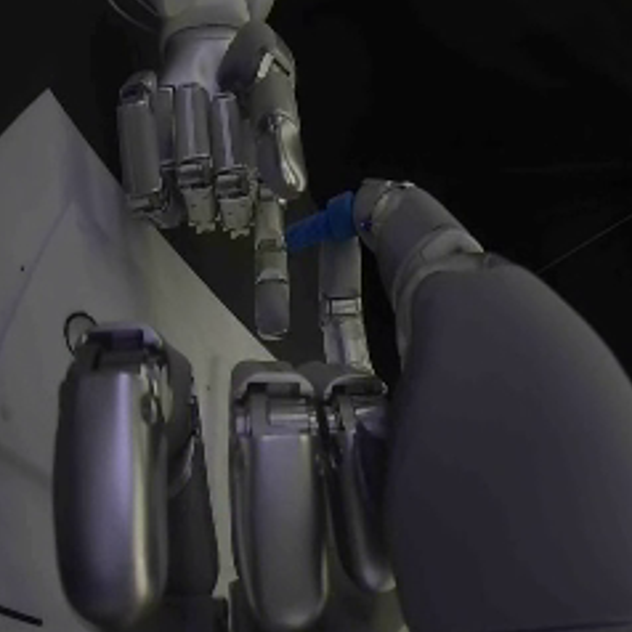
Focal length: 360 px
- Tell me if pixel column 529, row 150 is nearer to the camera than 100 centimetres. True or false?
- True
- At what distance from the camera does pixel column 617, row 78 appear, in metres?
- 0.623 metres or so.
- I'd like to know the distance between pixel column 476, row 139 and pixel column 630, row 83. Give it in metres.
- About 0.504 metres, straight-line.
